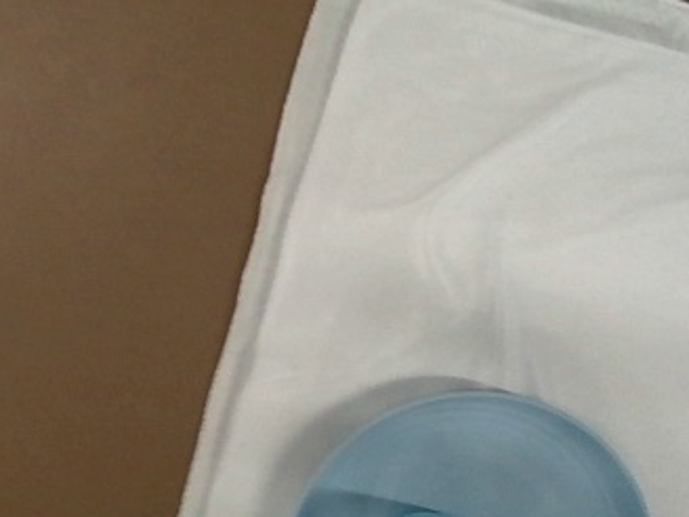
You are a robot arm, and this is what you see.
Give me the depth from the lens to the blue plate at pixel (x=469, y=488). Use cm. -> 45.4 centimetres
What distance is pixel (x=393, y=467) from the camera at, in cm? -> 44.5 centimetres
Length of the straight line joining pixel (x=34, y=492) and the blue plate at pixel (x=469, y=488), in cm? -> 23.9 centimetres
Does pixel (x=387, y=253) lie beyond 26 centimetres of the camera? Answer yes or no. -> yes
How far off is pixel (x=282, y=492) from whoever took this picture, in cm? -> 44.3 centimetres
